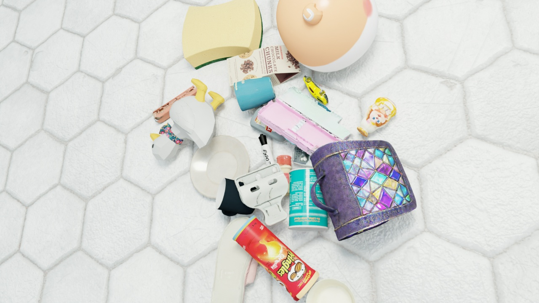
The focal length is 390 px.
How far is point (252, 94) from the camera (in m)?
1.070
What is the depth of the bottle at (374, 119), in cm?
100.0
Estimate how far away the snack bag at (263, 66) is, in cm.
114.8
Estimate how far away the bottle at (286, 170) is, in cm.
104.6
